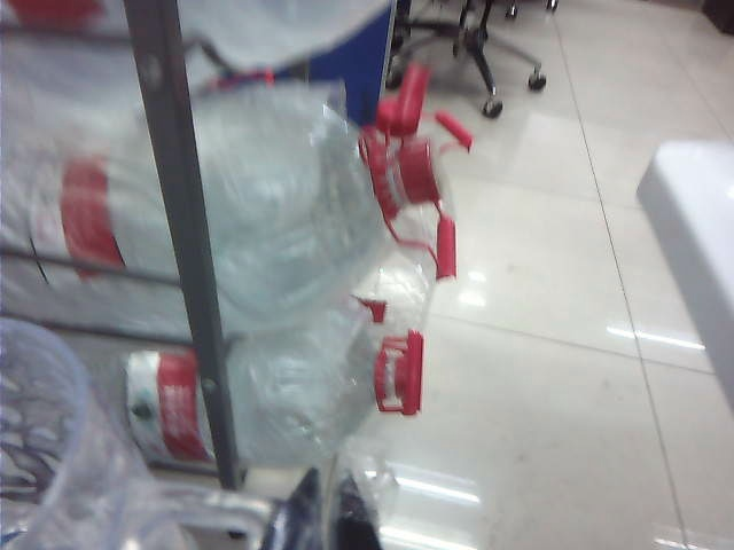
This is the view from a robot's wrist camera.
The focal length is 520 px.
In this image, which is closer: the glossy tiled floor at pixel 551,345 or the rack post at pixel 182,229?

rack post

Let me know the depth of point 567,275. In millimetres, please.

1132

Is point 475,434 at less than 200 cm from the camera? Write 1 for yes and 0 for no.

1

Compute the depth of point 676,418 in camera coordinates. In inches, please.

36.0

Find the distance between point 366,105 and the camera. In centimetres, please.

119.9

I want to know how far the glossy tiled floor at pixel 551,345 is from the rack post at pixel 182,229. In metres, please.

0.817

